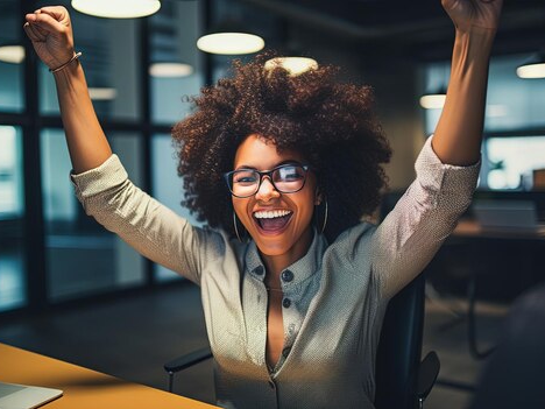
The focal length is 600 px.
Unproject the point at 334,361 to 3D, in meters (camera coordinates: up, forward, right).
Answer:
(-0.34, 1.29, 0.13)

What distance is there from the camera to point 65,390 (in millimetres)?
1255

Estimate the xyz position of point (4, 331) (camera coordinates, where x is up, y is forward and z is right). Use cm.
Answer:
(-96, 453, -203)

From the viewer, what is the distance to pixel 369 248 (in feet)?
4.41

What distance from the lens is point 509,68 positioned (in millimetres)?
8853

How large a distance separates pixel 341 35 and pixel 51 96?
4.82 m

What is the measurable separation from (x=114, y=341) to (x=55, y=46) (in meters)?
3.27

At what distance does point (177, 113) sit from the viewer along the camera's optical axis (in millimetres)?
6438

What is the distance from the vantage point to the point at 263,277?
56.4 inches

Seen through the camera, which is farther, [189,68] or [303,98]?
[189,68]

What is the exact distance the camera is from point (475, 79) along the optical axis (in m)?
1.06

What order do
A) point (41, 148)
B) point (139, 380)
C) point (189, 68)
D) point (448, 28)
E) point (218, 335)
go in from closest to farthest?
point (218, 335), point (139, 380), point (41, 148), point (189, 68), point (448, 28)

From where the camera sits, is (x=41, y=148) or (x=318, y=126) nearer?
(x=318, y=126)

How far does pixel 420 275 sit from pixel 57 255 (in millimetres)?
7423

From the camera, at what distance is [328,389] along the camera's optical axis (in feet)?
4.26

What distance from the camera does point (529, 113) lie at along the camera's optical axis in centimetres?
888

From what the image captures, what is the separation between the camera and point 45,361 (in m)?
1.45

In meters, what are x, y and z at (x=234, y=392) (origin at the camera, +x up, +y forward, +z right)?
(-0.44, 1.40, -0.09)

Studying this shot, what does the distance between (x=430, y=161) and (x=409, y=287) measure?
0.43m

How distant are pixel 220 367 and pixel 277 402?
0.17 m

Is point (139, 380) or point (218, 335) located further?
point (139, 380)

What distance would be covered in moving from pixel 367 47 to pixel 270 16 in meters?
2.05

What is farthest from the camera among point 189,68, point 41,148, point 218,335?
point 189,68
